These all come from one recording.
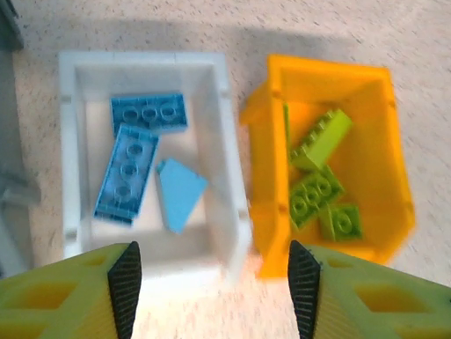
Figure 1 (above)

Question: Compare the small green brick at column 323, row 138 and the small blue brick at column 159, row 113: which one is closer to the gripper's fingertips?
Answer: the small blue brick

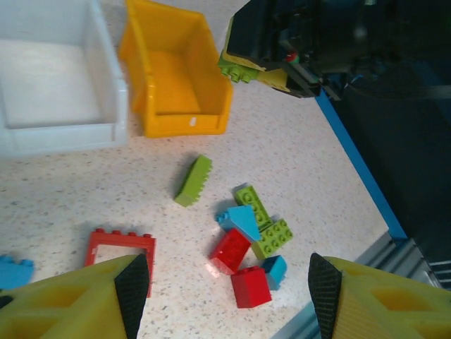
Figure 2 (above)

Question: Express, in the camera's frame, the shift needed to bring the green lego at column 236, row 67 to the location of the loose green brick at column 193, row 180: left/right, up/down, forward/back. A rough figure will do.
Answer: left by 2in; down by 5in; forward by 3in

